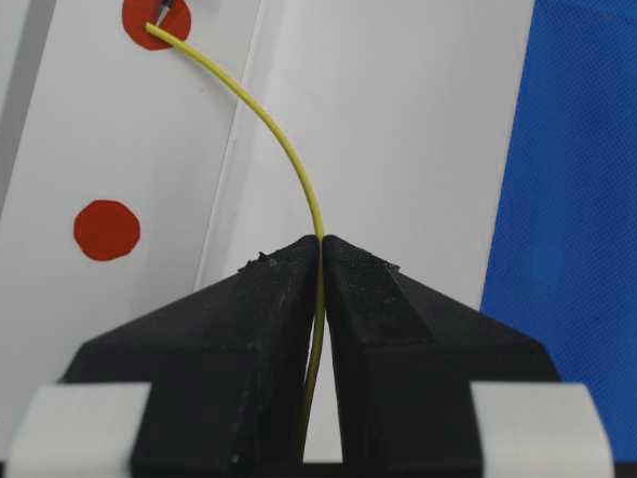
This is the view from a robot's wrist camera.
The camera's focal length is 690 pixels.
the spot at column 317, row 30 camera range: 21 centimeters
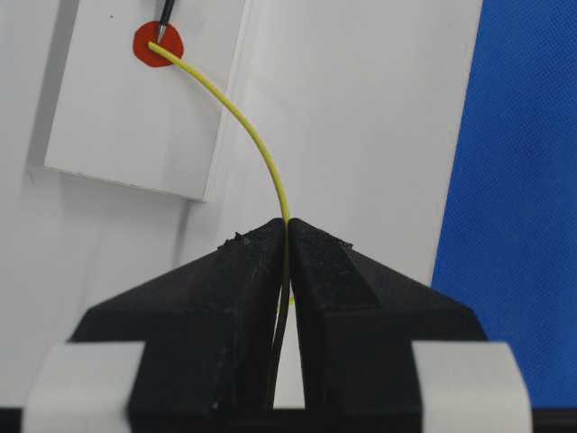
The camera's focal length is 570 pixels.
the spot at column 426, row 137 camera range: 22 centimeters
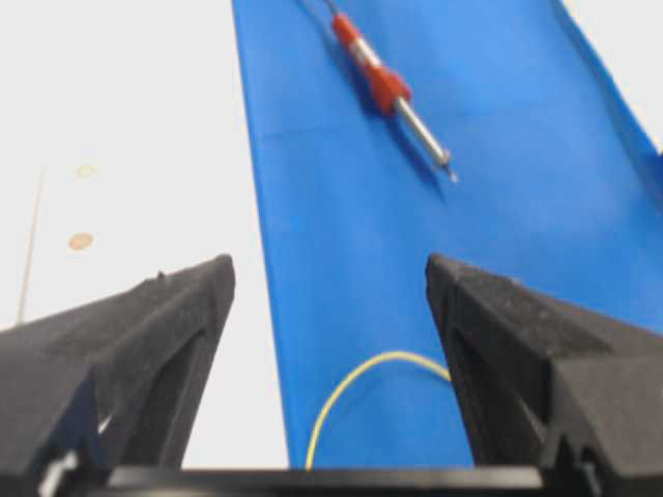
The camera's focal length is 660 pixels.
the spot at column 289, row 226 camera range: 45 centimeters
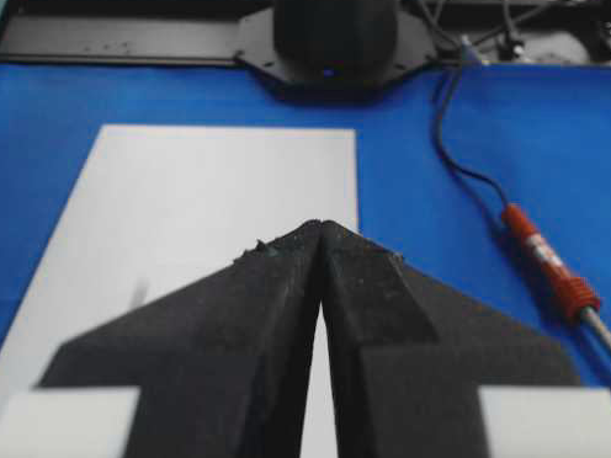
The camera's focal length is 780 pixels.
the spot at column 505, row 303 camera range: 49 centimeters
